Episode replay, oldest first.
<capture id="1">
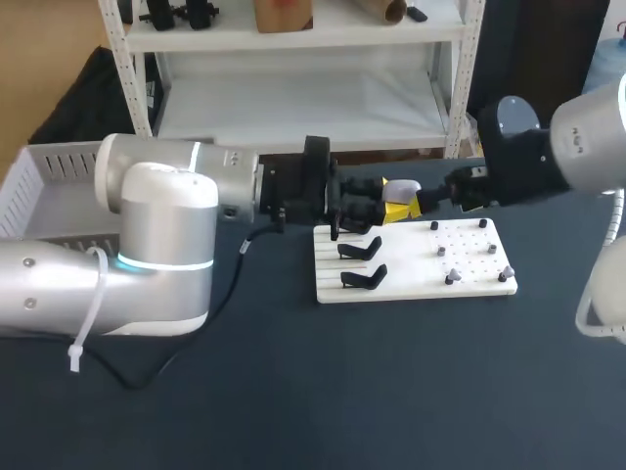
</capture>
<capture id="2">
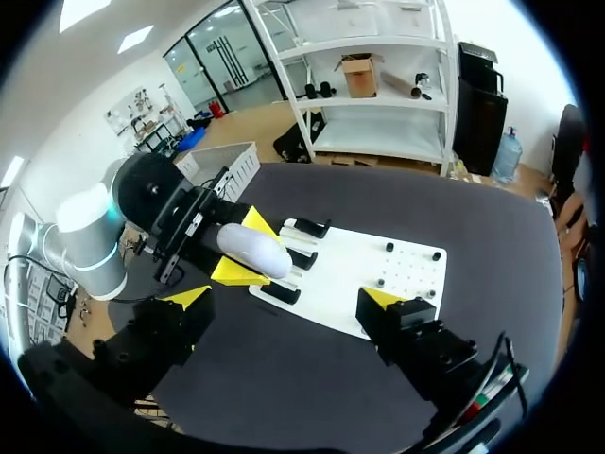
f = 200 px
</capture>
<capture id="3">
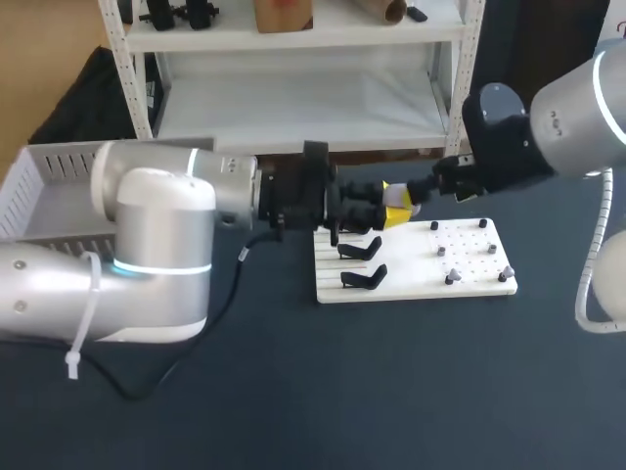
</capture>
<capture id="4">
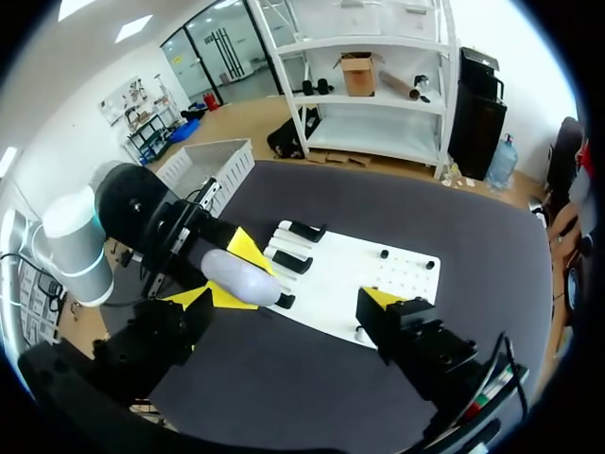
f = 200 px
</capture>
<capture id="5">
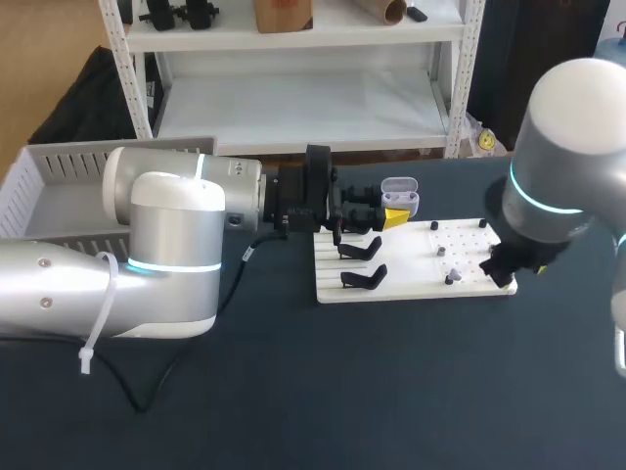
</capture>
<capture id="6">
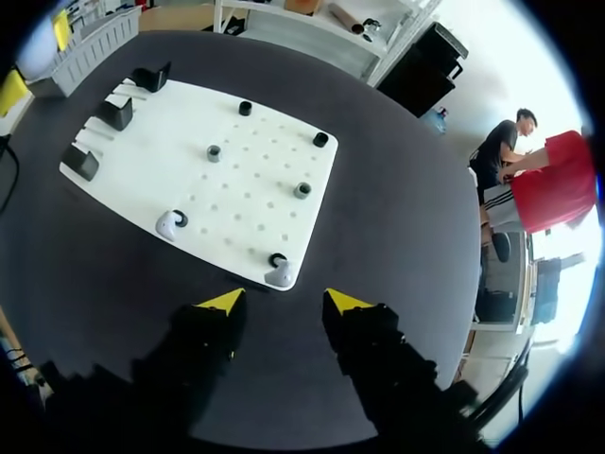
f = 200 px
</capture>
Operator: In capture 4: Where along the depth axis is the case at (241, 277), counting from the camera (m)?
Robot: 0.11
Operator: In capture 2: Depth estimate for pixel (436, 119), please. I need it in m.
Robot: 1.24
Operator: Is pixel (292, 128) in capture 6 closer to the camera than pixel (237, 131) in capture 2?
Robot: yes
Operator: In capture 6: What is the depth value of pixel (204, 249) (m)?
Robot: 0.14
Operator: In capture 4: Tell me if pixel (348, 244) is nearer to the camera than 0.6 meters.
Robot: yes
